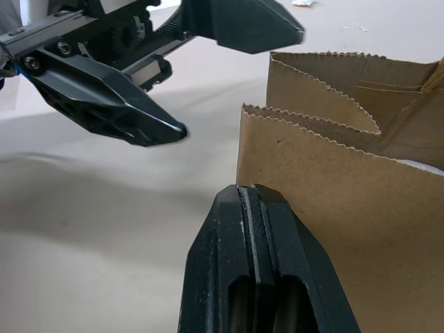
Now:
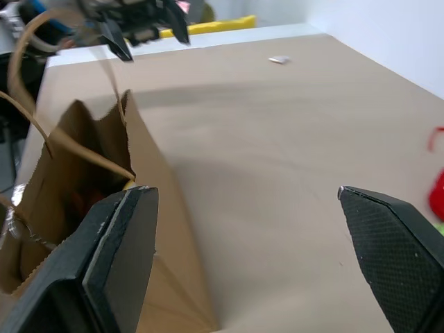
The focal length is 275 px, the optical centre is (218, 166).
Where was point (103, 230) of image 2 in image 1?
on the gripper
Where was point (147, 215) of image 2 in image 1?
on the gripper
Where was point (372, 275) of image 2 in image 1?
on the gripper
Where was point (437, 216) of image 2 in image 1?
out of view
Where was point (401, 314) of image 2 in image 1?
on the gripper
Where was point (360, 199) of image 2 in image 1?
on the gripper
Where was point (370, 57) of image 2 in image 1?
out of view
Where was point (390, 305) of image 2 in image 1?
on the gripper
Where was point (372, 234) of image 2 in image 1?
on the gripper
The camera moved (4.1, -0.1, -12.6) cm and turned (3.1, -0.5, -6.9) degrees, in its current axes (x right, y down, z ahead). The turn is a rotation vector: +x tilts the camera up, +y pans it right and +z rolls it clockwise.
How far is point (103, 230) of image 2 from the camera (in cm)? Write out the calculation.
Match in image 1: it moves with the camera, so can't triangulate
Depth by eye: about 6.5 cm
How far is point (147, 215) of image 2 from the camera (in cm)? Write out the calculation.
Match in image 1: it moves with the camera, so can't triangulate
Depth by eye: about 8.6 cm
